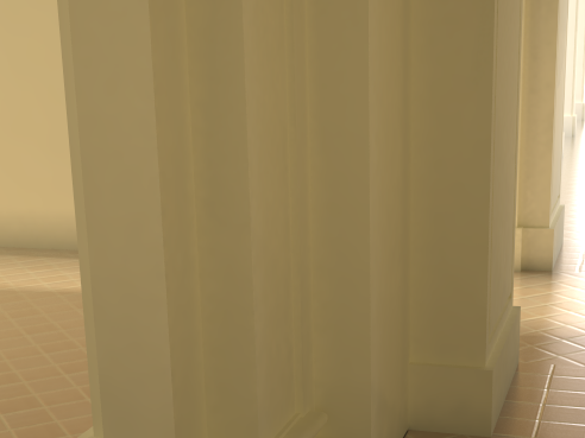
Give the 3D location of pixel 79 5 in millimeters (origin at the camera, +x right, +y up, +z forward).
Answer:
(-844, 838, 4206)

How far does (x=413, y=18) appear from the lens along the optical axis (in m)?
5.92

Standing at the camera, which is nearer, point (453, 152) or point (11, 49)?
point (453, 152)

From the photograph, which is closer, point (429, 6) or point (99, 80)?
point (99, 80)

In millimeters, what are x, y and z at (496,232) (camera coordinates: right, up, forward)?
(1227, -85, 6315)

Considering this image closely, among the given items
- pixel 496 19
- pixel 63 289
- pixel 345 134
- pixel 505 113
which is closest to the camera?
pixel 345 134

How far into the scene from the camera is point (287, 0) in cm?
488

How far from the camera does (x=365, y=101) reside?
506 centimetres

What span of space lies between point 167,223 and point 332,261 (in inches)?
47.2

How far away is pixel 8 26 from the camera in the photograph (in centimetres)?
1179

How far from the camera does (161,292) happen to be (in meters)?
4.32

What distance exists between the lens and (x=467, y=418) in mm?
6161

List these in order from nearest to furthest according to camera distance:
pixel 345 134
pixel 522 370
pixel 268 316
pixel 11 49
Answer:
pixel 268 316 → pixel 345 134 → pixel 522 370 → pixel 11 49

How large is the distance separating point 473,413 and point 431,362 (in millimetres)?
395

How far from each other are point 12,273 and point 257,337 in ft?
22.5

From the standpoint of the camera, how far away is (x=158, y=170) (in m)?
4.23

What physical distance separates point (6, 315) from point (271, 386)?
5.02m

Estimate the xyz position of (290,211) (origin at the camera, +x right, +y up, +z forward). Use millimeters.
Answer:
(-9, 30, 5051)

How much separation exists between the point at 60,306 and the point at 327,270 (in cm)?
483

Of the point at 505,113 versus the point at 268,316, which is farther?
the point at 505,113

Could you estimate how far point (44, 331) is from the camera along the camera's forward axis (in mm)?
8664

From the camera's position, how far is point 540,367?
741cm

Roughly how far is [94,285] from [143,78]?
2.96 feet
